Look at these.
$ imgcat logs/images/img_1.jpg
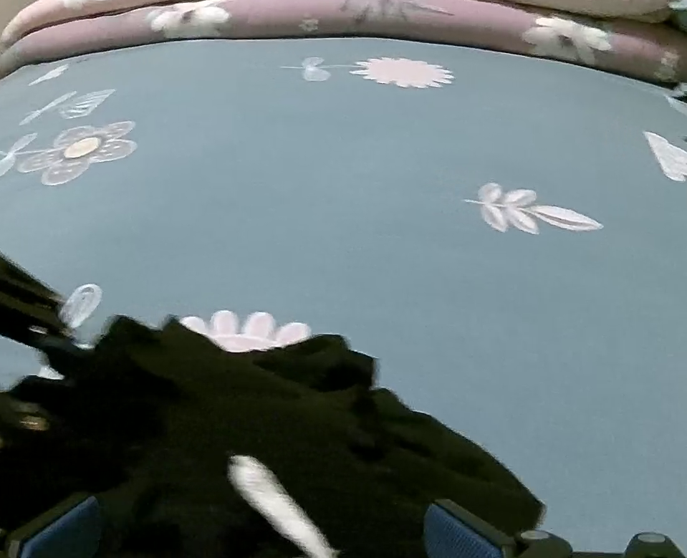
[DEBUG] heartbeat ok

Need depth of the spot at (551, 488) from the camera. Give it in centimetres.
25.8
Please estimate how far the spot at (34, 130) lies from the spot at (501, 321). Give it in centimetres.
75.2
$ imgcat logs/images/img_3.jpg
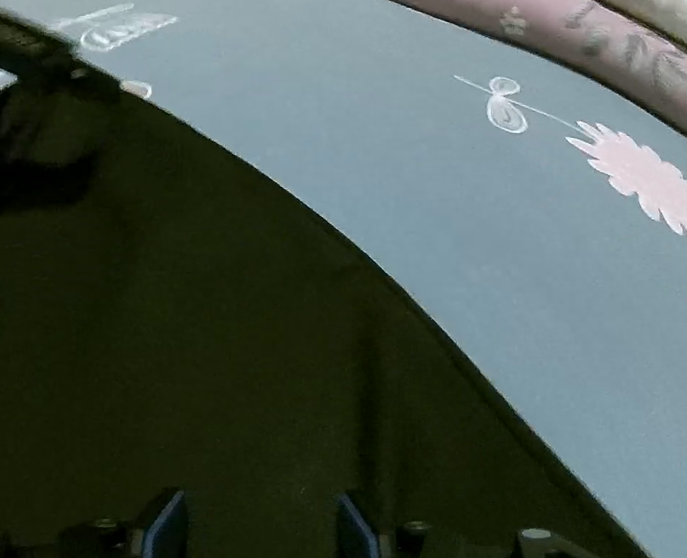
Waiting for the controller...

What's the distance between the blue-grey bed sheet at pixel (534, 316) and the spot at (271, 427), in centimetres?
14.0
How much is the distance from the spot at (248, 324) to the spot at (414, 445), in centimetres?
8.3
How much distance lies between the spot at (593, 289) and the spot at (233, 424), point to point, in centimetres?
20.0
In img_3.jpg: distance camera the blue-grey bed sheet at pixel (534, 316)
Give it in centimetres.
23.7
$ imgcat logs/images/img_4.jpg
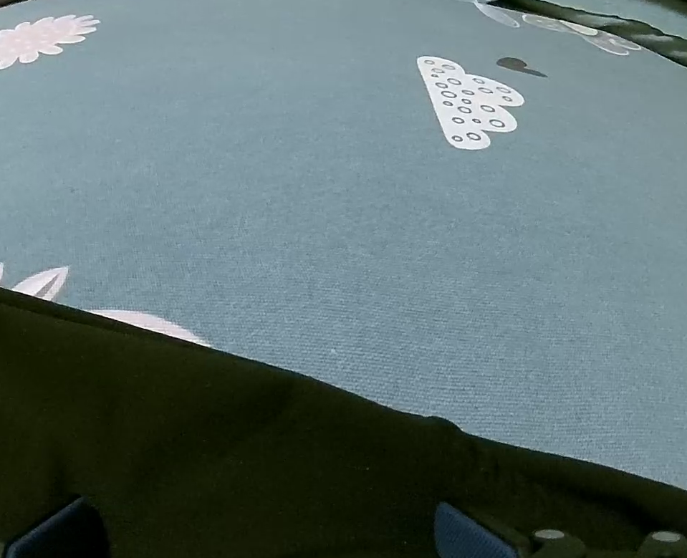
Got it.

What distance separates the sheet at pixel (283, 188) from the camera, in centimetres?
23.8
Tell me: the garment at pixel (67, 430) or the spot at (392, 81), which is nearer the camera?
garment at pixel (67, 430)
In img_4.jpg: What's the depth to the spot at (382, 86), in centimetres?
32.8
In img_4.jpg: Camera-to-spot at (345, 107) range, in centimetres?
30.0
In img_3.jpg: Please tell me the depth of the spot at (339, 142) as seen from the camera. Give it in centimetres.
32.6
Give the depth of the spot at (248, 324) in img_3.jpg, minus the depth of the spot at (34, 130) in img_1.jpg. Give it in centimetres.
-52.8
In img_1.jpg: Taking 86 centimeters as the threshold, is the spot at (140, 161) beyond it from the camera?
No
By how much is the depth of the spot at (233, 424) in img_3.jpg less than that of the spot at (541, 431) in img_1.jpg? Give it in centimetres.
12.7
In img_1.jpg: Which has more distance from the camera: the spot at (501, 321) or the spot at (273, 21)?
spot at (273, 21)
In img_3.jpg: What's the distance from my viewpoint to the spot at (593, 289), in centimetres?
26.1
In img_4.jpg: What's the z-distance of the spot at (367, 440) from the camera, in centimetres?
14.1
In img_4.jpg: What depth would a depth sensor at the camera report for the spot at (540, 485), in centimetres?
13.2
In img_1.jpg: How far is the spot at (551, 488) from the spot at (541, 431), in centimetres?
3.7
